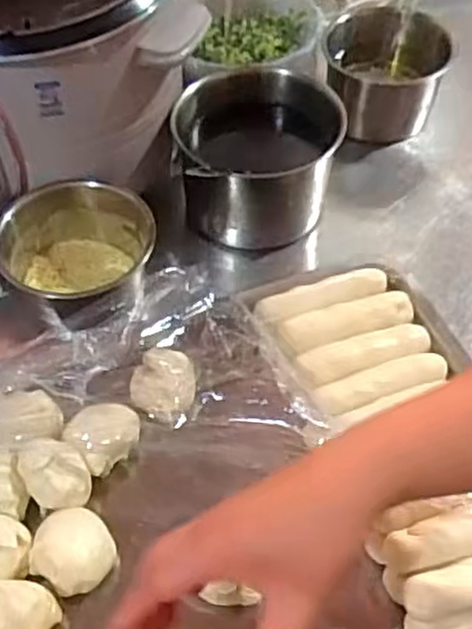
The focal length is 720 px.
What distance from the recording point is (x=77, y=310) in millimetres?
586

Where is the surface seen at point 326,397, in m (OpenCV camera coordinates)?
(0.067, 0.065, 0.539)

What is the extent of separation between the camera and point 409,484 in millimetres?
350

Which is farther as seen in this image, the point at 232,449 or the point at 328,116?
the point at 328,116

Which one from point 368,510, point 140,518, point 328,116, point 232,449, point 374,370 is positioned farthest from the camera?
point 328,116

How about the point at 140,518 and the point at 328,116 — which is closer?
the point at 140,518

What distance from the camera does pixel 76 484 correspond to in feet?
1.676

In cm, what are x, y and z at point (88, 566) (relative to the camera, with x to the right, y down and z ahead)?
(-10.3, 17.8, 48.3)

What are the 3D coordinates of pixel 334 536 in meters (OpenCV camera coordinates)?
(0.047, 0.108, 0.340)

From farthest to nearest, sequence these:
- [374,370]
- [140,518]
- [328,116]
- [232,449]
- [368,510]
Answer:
[328,116], [140,518], [374,370], [232,449], [368,510]

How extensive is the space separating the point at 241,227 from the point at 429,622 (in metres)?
0.384

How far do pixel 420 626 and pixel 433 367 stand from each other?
19.6 cm

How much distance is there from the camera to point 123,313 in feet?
1.926

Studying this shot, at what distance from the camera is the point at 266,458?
1.669ft

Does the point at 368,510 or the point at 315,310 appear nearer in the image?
the point at 368,510

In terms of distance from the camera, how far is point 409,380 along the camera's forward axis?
555mm

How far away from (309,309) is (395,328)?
7.2 centimetres

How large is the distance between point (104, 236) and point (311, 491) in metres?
0.418

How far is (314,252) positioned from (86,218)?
22.1 cm

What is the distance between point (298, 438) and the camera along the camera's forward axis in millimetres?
502

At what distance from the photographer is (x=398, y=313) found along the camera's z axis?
60.7 cm

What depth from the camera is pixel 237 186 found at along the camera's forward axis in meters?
0.647

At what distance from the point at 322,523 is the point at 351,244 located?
16.64 inches
